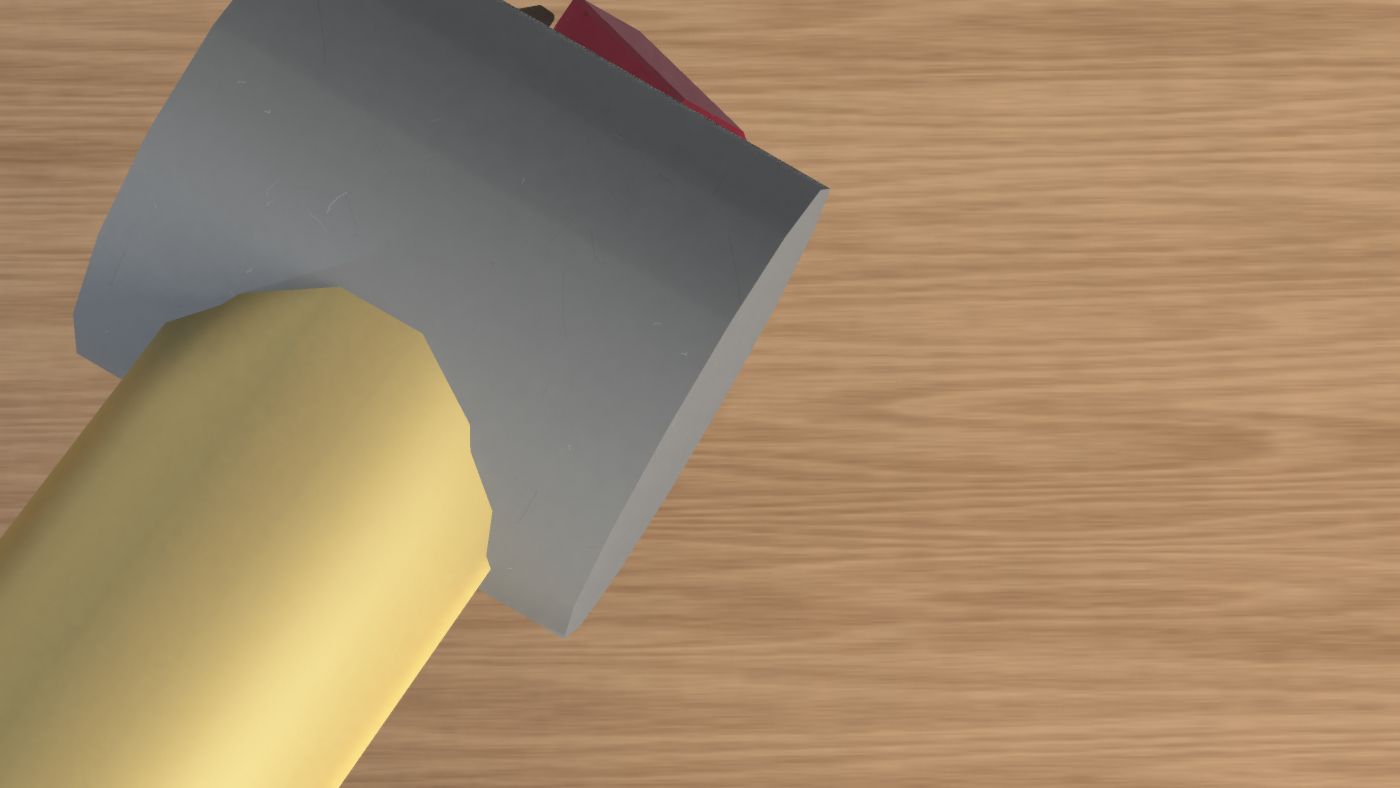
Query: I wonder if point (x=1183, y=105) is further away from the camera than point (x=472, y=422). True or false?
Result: True.
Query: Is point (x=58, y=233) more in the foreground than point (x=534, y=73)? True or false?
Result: False.
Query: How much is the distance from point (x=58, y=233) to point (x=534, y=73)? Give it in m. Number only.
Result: 1.39
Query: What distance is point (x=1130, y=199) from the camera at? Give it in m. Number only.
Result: 2.02
